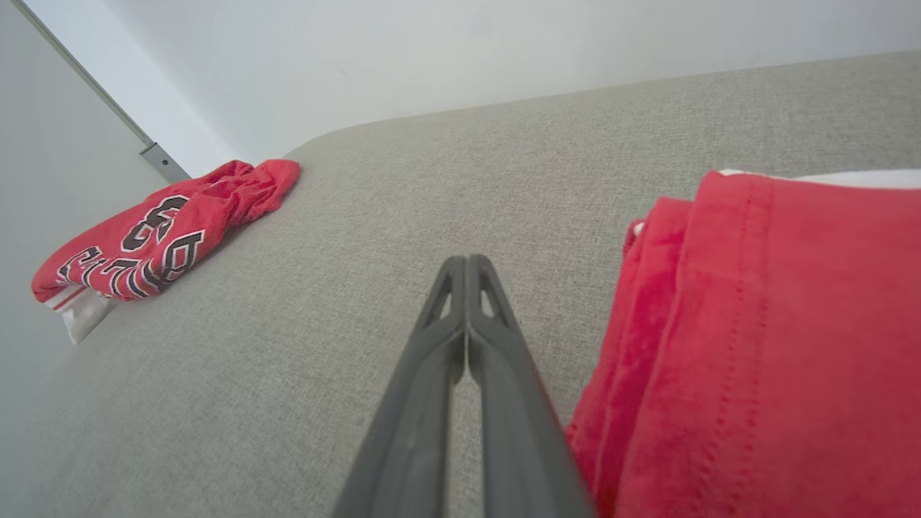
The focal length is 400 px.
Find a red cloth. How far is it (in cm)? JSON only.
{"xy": [127, 257], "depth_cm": 35.2}
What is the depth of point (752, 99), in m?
0.205
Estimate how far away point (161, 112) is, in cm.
90.9
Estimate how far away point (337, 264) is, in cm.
24.4
